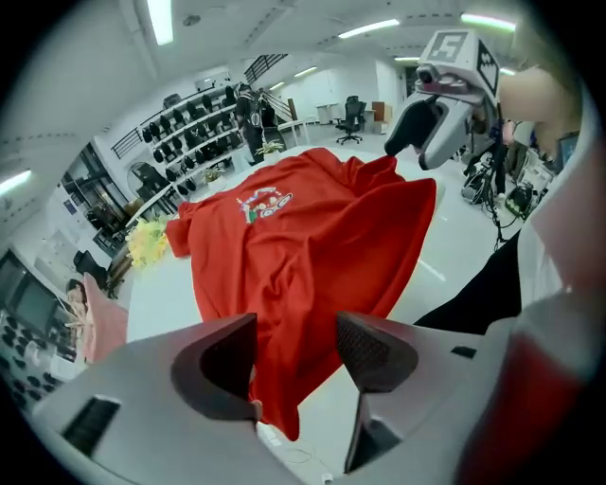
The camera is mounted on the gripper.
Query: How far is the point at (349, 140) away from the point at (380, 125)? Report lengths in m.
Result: 1.31
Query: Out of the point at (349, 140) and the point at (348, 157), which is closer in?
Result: point at (348, 157)
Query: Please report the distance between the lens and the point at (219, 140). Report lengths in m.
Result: 2.12
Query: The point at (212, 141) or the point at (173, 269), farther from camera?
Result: point at (212, 141)
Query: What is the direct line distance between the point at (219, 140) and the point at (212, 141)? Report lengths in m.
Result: 0.13
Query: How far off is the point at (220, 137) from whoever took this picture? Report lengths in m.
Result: 2.09
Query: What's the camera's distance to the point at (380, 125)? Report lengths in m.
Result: 3.18
